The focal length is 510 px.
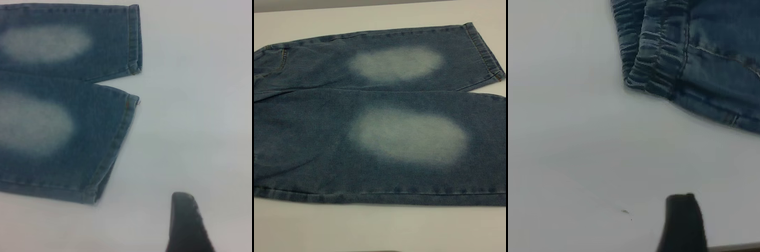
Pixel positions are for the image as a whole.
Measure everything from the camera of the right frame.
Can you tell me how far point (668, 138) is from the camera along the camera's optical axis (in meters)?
0.434

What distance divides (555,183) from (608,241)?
6.5 centimetres

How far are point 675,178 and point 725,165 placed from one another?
0.043 m

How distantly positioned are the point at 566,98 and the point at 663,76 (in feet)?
0.288

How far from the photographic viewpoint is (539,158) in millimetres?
426

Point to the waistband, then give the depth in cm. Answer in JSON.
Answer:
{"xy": [655, 16], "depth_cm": 44.3}

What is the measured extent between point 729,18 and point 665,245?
14.82 inches

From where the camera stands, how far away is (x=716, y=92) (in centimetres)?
43.2

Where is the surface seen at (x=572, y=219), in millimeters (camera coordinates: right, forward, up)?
(-47, 399, -72)

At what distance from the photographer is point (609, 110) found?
0.447m

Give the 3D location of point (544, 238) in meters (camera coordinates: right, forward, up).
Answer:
(-0.067, 0.392, -0.085)

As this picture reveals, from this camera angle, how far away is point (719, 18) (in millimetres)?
449

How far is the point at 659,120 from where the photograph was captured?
441 mm

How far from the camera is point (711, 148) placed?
0.428m

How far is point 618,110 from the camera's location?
0.446m
